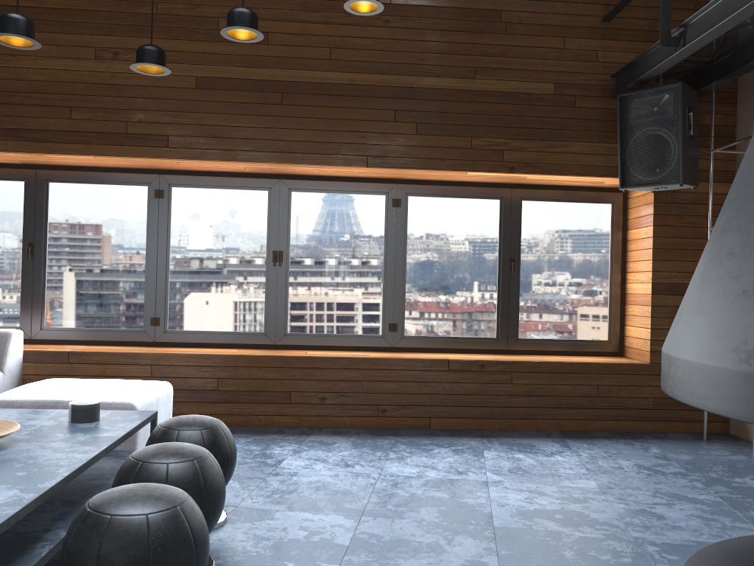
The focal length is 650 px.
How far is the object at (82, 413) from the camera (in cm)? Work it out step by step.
Edge pixels: (68, 412), (100, 412)
Actual size ≈ 13.9 cm
Size in pixels = 100 - 68 = 32 px
Depth = focal length · actual size / size in pixels = 650 · 13.9 / 32 = 282.3 cm
